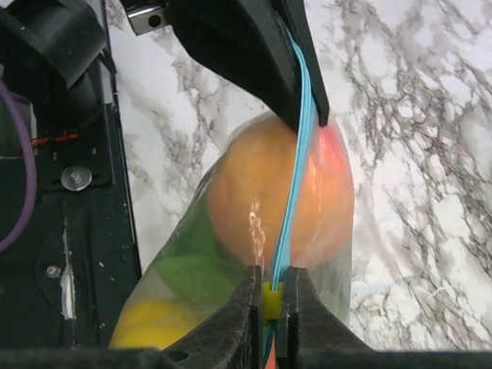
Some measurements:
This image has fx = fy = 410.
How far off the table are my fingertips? 10.6 inches
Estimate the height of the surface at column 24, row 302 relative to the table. 0.0 inches
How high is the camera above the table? 16.3 inches
